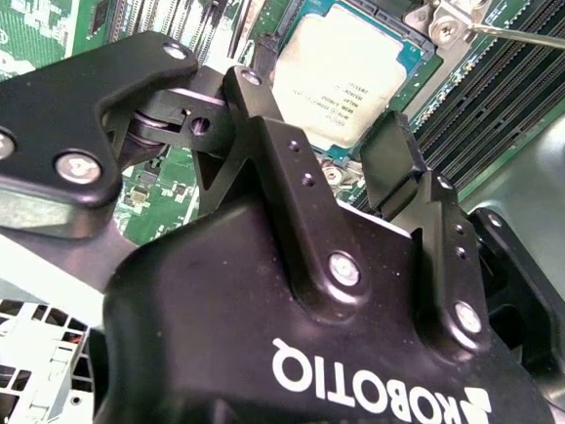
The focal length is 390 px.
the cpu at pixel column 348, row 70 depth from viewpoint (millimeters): 134
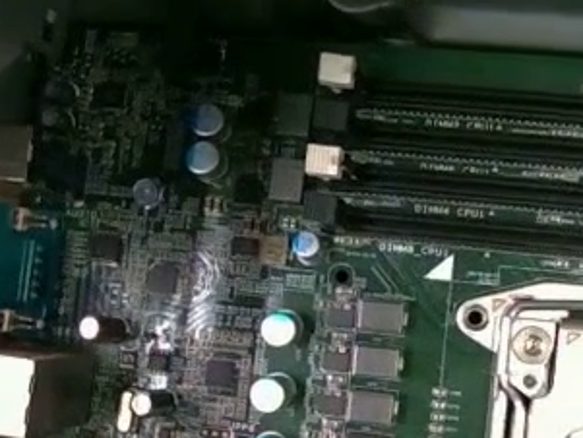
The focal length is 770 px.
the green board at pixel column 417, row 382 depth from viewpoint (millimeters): 174
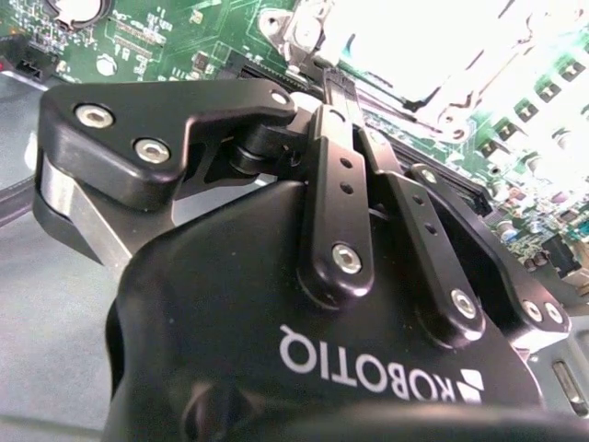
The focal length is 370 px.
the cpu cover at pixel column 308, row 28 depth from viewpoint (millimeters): 131
